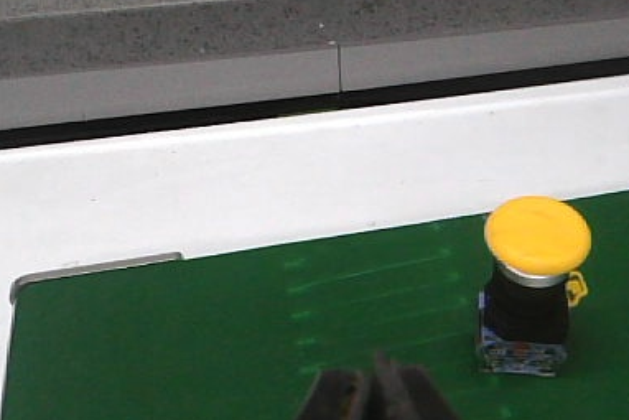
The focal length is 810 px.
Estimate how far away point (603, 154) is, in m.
0.538
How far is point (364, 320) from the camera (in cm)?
36.2
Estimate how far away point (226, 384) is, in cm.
34.0
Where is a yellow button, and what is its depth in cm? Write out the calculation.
Location: (537, 234)
Endpoints: (486, 235), (590, 235)
Span in pixels = 590 - 486 = 104 px
Real span ~ 3.7 cm
Distance from the camera = focal length * real span / span in pixels = 810 * 3.7 / 104 = 28.8 cm
